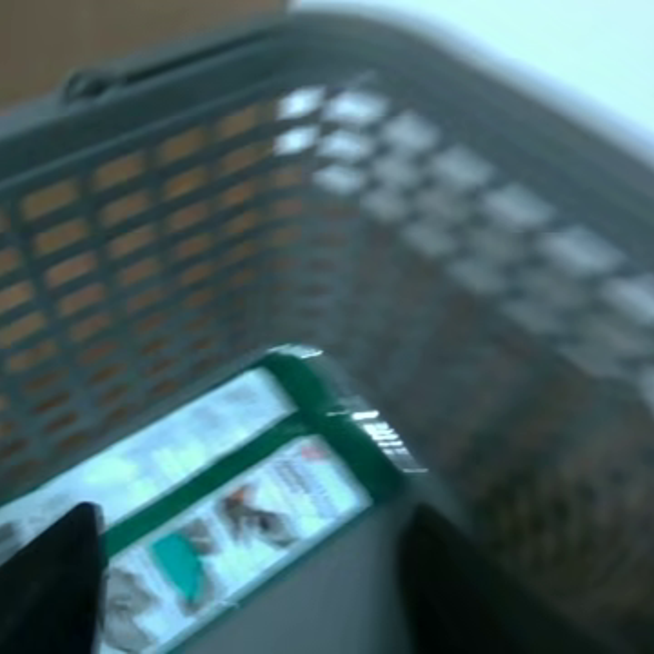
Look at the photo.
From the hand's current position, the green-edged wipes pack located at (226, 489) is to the left.
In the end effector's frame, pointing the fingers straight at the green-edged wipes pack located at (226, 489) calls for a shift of 0.015 metres to the left and 0.200 metres down.
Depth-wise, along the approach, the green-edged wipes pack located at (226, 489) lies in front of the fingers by 0.238 metres.
